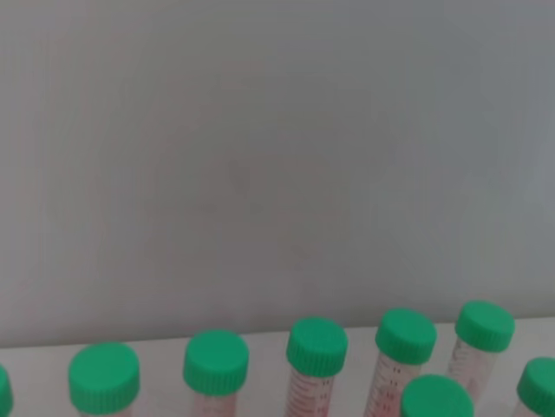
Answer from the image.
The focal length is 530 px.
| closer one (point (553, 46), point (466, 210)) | point (553, 46) |
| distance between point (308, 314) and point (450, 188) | 15.8 centimetres |
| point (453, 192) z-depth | 42.3 centimetres |
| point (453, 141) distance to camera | 39.8 centimetres |
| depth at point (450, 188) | 42.1 centimetres |
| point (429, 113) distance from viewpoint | 38.1 centimetres |
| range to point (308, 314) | 46.0 centimetres |
